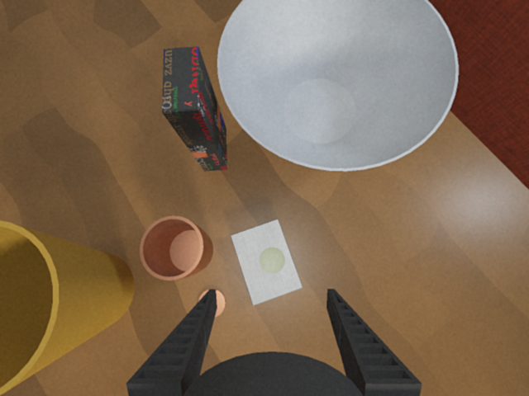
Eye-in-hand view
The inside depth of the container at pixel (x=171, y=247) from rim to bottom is 0.050 meters.
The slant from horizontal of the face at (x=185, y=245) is 0°.
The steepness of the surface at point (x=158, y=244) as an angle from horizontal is 87°.
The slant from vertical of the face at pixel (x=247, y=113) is 32°.
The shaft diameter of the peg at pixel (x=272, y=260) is 0.021 meters.
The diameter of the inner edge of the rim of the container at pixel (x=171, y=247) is 0.042 meters.
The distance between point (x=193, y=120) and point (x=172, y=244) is 0.127 meters.
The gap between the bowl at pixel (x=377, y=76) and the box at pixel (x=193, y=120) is 0.006 meters.
